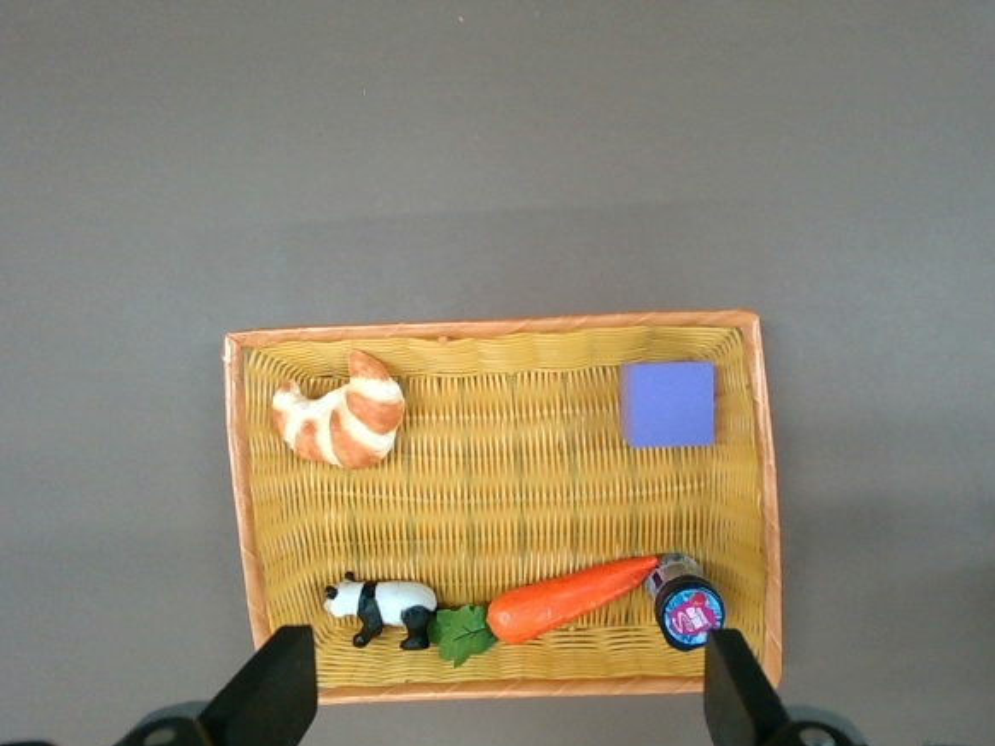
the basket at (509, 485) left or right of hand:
left
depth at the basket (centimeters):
54.5
